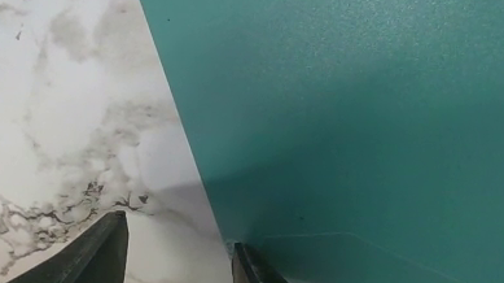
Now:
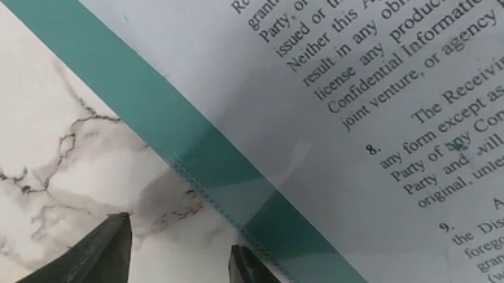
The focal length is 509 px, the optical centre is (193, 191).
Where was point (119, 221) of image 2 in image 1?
on the gripper
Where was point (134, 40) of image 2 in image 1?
out of view
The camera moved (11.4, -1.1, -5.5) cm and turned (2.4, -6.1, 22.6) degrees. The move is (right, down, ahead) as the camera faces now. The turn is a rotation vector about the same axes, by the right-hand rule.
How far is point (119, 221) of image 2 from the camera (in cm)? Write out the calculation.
Match in image 1: it moves with the camera, so can't triangulate
Depth by eye ≈ 14.0 cm
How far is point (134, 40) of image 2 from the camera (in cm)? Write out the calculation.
Match in image 1: out of view, so can't triangulate
Depth by eye ≈ 12.7 cm
